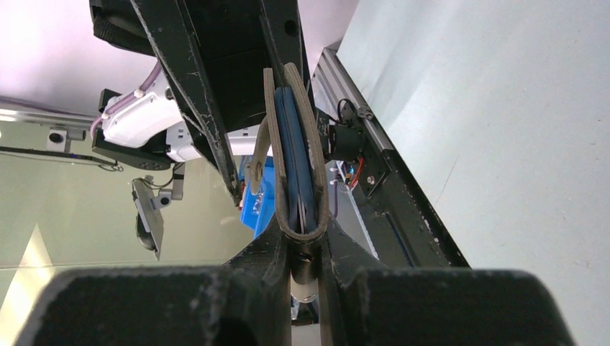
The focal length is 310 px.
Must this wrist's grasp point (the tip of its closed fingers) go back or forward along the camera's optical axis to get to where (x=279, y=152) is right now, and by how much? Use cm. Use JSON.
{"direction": "back", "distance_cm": 4.7}

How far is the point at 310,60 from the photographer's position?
0.77 m

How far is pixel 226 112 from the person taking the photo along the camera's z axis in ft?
0.68

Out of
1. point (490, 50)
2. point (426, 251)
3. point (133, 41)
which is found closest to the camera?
point (133, 41)

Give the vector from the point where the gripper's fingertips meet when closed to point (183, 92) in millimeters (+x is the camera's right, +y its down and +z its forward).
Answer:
(-62, -58, 6)

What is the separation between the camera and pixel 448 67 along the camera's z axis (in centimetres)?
40.3

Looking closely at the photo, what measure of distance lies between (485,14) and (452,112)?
0.12 m

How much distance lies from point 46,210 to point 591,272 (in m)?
1.69

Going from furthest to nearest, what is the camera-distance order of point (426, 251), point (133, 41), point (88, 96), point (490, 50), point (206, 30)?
1. point (88, 96)
2. point (426, 251)
3. point (490, 50)
4. point (133, 41)
5. point (206, 30)

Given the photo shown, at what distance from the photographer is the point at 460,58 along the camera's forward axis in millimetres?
386

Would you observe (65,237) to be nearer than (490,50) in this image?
No

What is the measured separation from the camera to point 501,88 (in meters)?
0.34

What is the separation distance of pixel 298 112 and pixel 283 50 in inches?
2.59

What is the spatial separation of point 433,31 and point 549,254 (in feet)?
1.04

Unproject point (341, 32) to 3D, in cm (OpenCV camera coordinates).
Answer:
(8.0, -33.7, 73.2)

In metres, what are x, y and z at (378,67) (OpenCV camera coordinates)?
(0.125, -0.190, 0.549)

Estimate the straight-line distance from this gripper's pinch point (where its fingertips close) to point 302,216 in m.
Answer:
0.05

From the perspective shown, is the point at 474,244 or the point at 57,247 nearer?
the point at 474,244

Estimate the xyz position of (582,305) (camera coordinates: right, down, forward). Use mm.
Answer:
(230, 109, 256)

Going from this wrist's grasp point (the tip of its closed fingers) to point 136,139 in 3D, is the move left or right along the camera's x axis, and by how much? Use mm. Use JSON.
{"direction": "left", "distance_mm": 238}

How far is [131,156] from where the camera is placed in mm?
452

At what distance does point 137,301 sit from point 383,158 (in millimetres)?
496

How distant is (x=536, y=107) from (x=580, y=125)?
0.138 feet

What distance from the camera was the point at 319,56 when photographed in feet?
2.53

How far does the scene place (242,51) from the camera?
189 millimetres

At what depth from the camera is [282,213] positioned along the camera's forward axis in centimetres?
9.7

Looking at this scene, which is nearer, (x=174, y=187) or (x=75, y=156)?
(x=75, y=156)
